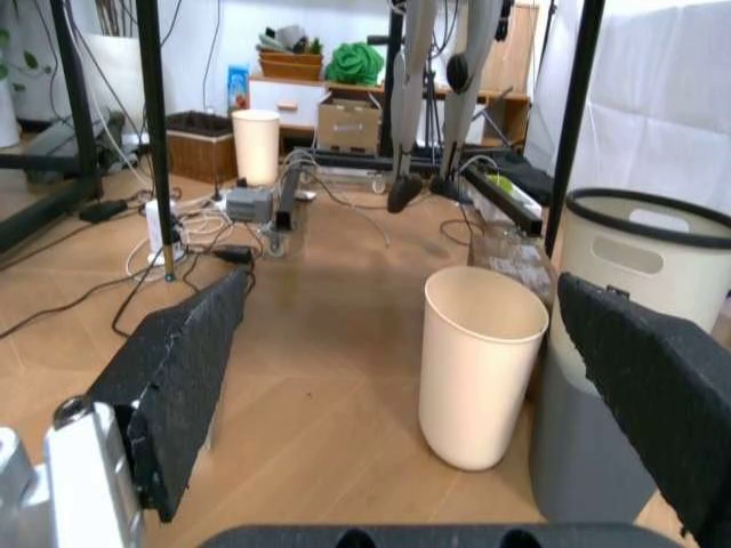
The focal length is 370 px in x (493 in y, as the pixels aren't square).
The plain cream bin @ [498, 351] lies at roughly 61.2 centimeters from the camera.
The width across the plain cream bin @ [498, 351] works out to 19.3 centimeters.
